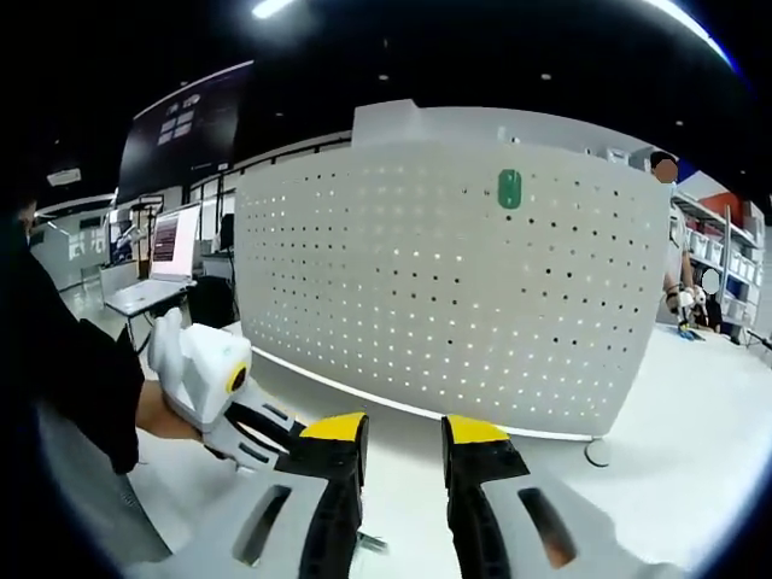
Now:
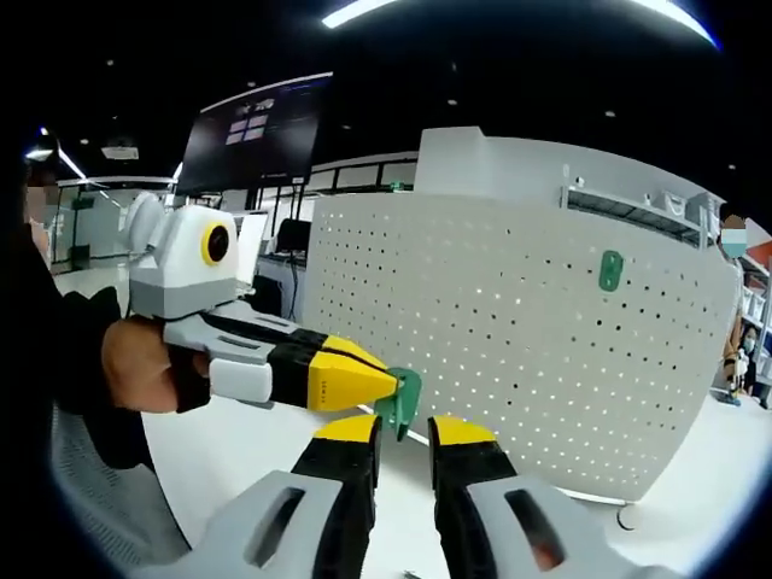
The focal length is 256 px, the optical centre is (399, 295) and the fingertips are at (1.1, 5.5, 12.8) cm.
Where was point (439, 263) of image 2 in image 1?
[371, 224]
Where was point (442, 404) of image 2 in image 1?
[398, 375]
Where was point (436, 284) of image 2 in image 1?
[372, 250]
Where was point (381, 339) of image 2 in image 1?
[328, 318]
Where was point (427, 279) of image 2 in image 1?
[363, 245]
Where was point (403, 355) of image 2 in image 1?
[352, 330]
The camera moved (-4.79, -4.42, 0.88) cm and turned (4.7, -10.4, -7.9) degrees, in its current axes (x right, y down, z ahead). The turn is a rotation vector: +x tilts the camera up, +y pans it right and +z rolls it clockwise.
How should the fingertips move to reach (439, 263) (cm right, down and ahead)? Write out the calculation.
In image 1: (371, 224)
Lens distortion: too large to triangulate
Depth ≈ 32.5 cm
Right of the camera = (x − centre x) × depth / focal length = (439 − 399) × 32.5 / 256 = 5.1 cm
Down from the camera = (y − centre y) × depth / focal length = (263 − 295) × 32.5 / 256 = -4.1 cm
From the fingertips = (right, down, depth) − fingertips = (5.1, -4.1, 32.5) − (1.1, 5.5, 12.8) = (4.0, -9.6, 19.7) cm
Between the fingers? no
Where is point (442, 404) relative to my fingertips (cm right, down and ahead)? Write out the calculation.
In image 1: (398, 375)
Lens distortion: too large to triangulate
Depth ≈ 33.8 cm
Right of the camera ≈ 6.1 cm
Down from the camera ≈ 15.7 cm
From the fingertips = (right, down, depth) − fingertips = (6.1, 15.7, 33.8) − (1.1, 5.5, 12.8) = (5.0, 10.2, 21.0) cm
Between the fingers? no
